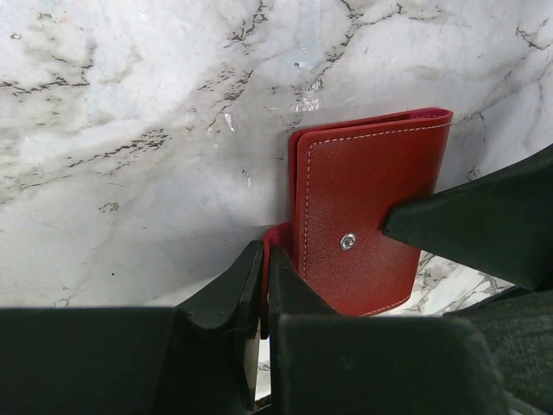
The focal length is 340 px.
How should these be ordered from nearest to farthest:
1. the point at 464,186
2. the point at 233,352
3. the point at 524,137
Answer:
the point at 233,352 < the point at 464,186 < the point at 524,137

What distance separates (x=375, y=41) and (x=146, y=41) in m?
0.083

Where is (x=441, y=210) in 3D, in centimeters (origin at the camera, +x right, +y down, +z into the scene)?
(7.2, -0.1, 14.8)

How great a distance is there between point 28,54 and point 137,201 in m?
0.051

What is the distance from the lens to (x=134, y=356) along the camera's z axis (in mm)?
30

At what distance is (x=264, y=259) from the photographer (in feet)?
0.438

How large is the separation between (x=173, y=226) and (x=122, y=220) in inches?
0.72

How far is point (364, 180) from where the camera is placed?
14.1cm

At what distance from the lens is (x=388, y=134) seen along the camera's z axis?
13.5cm

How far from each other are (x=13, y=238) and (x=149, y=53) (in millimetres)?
74

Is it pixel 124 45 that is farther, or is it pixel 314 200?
pixel 314 200

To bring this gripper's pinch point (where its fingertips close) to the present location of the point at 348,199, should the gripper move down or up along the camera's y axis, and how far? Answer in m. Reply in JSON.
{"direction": "up", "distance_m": 0.024}

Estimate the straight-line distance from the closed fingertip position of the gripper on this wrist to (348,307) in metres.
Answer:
0.058

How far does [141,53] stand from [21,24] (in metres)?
0.028

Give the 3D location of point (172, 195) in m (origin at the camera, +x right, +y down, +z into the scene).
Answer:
(-0.039, -0.006, 0.124)

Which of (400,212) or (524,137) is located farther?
(524,137)

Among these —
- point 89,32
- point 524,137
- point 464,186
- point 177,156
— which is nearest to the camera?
point 89,32

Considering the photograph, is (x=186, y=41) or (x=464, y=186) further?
(x=464, y=186)

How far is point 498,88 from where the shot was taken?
167mm

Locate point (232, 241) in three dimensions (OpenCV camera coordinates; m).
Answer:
(-0.020, 0.013, 0.144)

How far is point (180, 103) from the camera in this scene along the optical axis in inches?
4.32

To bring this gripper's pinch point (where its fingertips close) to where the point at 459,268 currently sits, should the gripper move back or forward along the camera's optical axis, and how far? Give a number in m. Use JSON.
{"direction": "forward", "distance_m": 0.084}

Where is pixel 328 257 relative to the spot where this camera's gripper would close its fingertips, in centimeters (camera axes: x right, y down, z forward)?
(2.9, 0.2, 0.4)

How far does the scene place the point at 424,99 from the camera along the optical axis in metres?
0.151

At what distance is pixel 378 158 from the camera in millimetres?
139

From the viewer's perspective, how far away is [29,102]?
0.094m

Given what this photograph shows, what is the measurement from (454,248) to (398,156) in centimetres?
5.1
